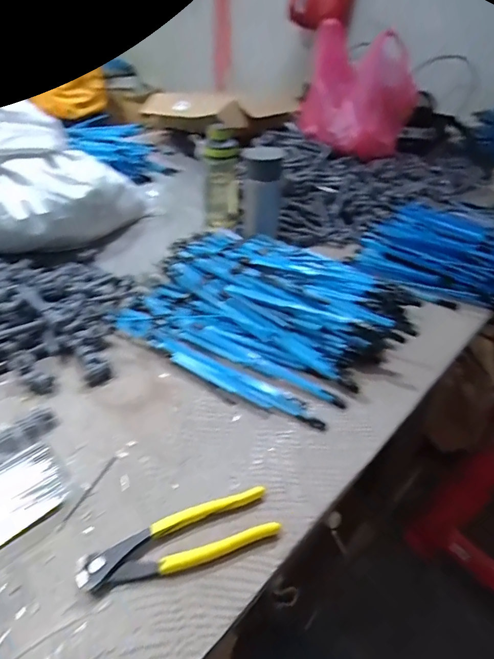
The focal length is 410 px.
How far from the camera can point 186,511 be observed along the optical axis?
375 millimetres

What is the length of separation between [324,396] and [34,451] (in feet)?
1.069

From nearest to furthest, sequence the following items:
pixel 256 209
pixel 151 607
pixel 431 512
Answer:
pixel 151 607 < pixel 256 209 < pixel 431 512

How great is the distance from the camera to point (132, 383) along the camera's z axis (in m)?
0.512

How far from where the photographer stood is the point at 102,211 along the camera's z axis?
0.729 m

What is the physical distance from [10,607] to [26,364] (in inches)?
10.42

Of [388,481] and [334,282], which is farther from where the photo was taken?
[388,481]

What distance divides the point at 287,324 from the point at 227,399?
12.5 cm

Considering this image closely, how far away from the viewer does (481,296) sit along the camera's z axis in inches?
25.29

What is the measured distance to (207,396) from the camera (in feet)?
1.619

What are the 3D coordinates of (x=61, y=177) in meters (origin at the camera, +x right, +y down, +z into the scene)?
(-0.304, -0.249, 0.674)

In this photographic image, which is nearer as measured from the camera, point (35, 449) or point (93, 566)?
point (93, 566)

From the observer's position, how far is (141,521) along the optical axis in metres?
0.376

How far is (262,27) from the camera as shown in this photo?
1590 millimetres

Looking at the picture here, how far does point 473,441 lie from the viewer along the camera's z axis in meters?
1.051

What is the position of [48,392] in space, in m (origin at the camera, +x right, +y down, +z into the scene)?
(-0.241, 0.077, 0.499)

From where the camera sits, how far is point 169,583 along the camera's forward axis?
33.8cm

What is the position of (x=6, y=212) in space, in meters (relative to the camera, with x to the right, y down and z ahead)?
(-0.359, -0.176, 0.615)

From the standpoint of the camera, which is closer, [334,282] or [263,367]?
[263,367]

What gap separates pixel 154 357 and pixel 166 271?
0.502 ft

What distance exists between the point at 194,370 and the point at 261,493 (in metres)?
0.179

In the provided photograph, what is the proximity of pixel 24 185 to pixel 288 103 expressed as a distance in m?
1.364

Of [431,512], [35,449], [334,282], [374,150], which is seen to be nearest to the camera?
[35,449]
